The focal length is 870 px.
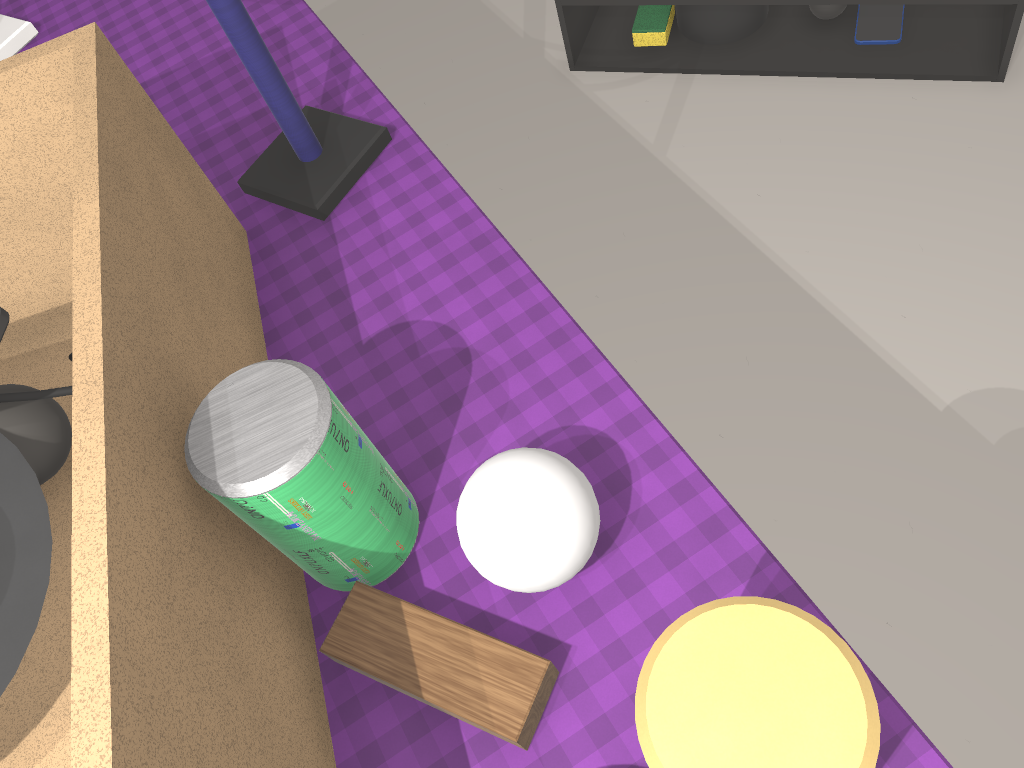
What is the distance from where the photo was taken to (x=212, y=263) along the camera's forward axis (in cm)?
50.8

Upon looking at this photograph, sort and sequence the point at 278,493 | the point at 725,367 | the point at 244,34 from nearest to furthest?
the point at 278,493 < the point at 244,34 < the point at 725,367

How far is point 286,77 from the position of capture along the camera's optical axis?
0.698 m

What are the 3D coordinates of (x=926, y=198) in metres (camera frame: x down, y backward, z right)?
(-0.279, -1.309, 0.623)

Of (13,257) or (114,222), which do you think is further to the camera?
(13,257)

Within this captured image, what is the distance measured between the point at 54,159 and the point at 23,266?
90mm

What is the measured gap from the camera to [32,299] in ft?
1.924

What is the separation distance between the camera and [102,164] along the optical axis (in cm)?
40.5

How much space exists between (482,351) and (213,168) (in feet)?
0.967

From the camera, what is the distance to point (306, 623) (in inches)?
17.03

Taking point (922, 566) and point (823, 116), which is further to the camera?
point (823, 116)

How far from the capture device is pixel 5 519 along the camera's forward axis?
449mm

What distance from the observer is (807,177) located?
1384 mm

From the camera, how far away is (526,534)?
37.2 centimetres

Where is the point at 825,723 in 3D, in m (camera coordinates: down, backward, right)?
(0.102, -0.262, 0.094)

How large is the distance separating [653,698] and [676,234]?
117.8cm

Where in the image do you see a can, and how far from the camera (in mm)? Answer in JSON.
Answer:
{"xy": [302, 474], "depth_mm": 349}

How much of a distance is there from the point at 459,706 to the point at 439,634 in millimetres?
34
